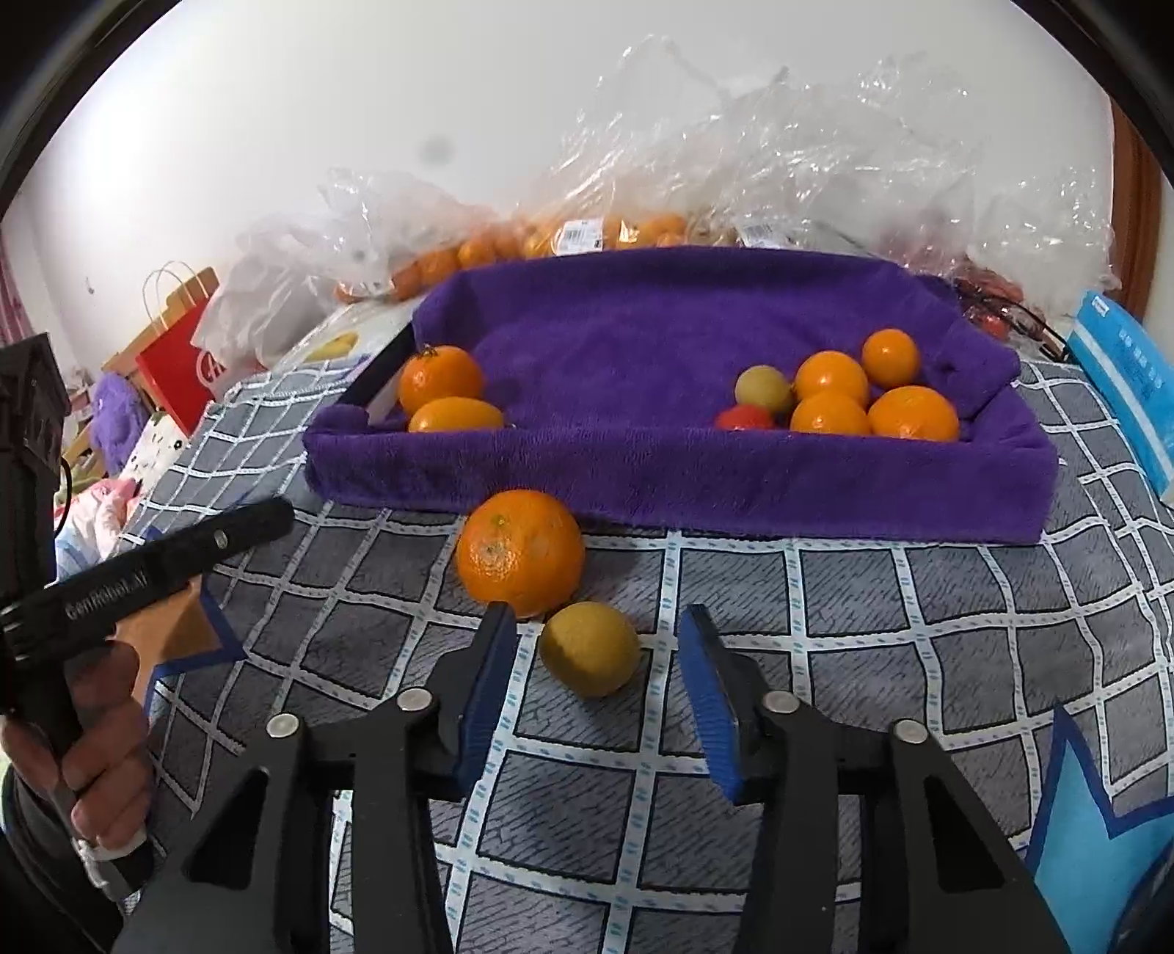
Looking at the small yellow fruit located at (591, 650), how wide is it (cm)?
2.5 centimeters
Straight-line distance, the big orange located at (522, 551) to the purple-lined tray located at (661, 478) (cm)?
5.1 centimeters
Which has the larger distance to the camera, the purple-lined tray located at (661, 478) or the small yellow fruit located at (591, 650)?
The purple-lined tray
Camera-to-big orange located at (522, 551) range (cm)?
13.0 centimeters
